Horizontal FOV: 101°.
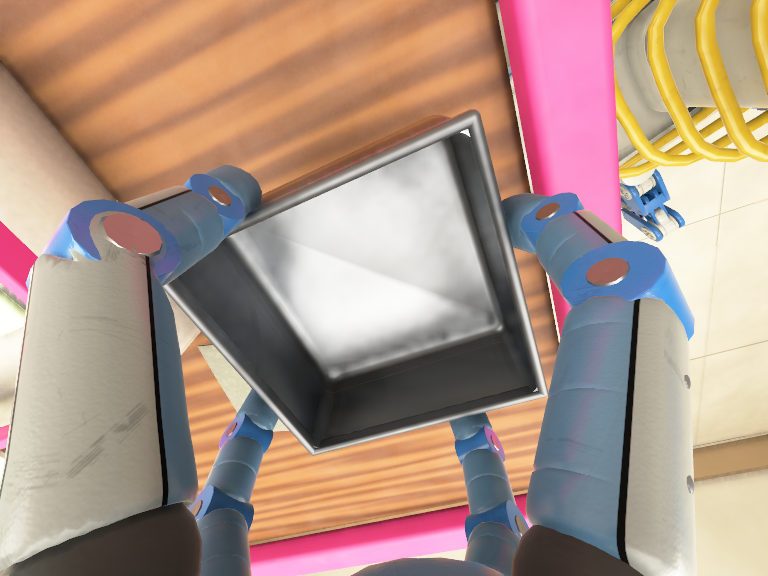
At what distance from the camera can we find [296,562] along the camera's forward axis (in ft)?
1.496

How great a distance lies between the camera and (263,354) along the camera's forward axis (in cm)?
15.2

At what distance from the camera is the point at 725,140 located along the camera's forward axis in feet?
1.594

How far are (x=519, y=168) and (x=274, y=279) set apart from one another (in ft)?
0.571

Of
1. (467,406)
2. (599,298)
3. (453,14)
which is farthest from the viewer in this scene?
(453,14)

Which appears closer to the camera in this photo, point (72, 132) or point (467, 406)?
point (467, 406)

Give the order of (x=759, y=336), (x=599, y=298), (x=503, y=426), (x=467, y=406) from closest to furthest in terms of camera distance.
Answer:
(x=599, y=298) → (x=467, y=406) → (x=503, y=426) → (x=759, y=336)

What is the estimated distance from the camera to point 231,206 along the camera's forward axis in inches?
3.52

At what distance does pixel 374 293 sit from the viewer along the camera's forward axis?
0.561 feet

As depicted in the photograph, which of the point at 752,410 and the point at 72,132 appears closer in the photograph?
the point at 72,132

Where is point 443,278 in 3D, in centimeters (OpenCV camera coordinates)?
(3.1, -0.5, 16.6)

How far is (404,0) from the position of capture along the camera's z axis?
0.173 metres

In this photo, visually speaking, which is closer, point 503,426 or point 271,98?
point 271,98

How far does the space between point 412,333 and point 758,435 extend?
220.7 centimetres

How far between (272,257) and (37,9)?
196 millimetres

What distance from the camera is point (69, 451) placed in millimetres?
37

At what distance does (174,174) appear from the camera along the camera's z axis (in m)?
0.220

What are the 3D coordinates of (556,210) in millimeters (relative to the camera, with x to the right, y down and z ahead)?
(47, -21, 86)

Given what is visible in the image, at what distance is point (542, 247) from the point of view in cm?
8.4

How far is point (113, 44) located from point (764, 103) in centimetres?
68.0

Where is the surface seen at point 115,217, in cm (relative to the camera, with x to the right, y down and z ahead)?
(-4.8, -1.3, 5.7)

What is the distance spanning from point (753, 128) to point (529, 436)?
573 mm

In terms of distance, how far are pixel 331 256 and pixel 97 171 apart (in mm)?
193
